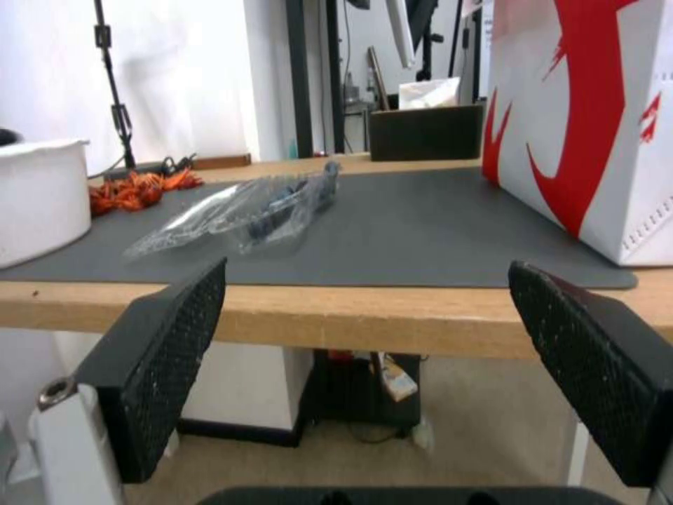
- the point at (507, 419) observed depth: 119.5cm.
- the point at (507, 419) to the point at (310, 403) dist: 70.4cm.
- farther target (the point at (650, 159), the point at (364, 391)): The point at (364, 391).
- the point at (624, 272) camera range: 22.7cm.
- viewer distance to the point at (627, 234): 22.5cm.
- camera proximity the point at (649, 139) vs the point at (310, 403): The point at (649, 139).
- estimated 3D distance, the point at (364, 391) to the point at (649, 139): 115.4cm.
